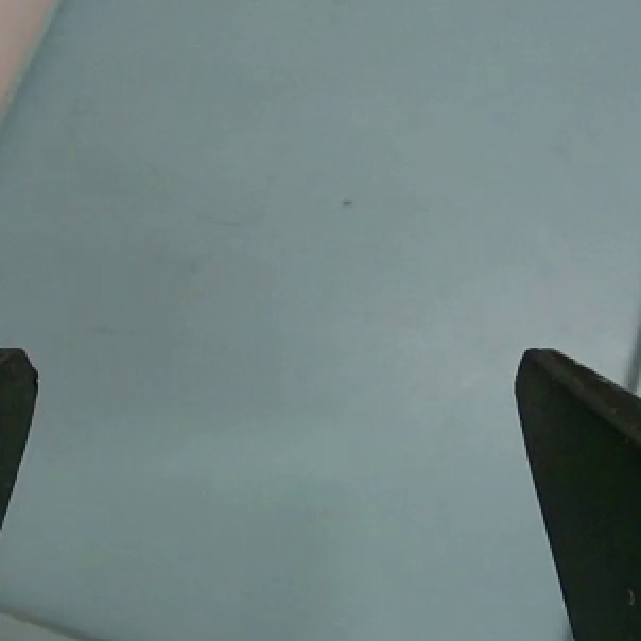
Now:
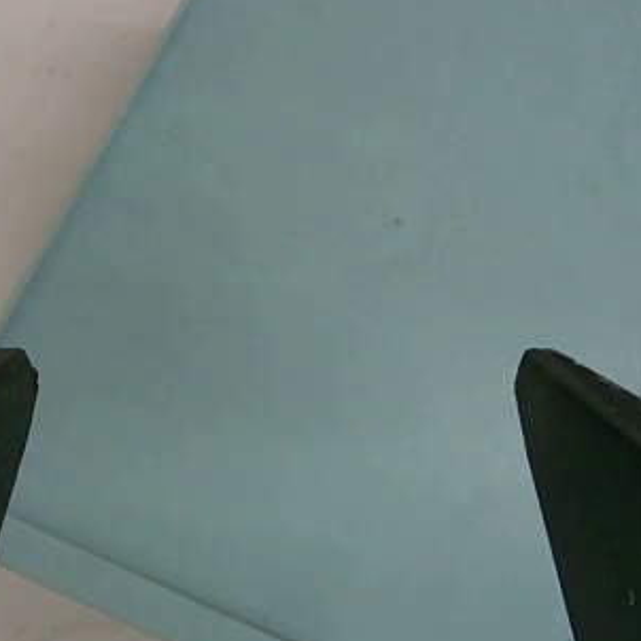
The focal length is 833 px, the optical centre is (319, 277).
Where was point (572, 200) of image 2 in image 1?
[540, 165]
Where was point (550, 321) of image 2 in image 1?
[522, 297]
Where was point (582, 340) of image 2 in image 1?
[557, 325]
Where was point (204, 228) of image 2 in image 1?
[123, 217]
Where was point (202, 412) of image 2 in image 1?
[134, 435]
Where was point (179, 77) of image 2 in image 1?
[83, 36]
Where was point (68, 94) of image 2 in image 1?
out of view
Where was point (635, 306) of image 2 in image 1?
[614, 283]
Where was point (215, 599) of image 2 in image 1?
out of view
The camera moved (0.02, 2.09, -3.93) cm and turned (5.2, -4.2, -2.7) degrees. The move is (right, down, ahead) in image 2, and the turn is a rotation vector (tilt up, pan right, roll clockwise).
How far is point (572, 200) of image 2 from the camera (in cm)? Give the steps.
In image 1: (540, 165)
Lens distortion: small
Corrected for the turn = (540, 165) rotated by (-5.2, 4.2, 2.7) degrees = (608, 252)
Disparity in y = 252 - 200 = 52 px
Pixels from centre = 252 - 277 = -25 px
Depth = (focal length * move down - pixels from centre * move ahead) / disparity = (833 * 2.09 - (-25) * (-3.93)) / 52 = (1740.97 - 98.25) / 52 = 1642.72 / 52 = 31.6 cm
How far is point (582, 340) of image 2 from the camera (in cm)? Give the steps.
In image 1: (557, 325)
Lens distortion: small
Corrected for the turn = (557, 325) rotated by (-5.2, 4.2, 2.7) degrees = (623, 417)
Disparity in y = 417 - 340 = 77 px
Pixels from centre = 417 - 277 = 140 px
Depth = (focal length * move down - pixels from centre * move ahead) / disparity = (833 * 2.09 - 140 * (-3.93)) / 77 = (1740.97 - (-550.2)) / 77 = 2291.17 / 77 = 29.8 cm
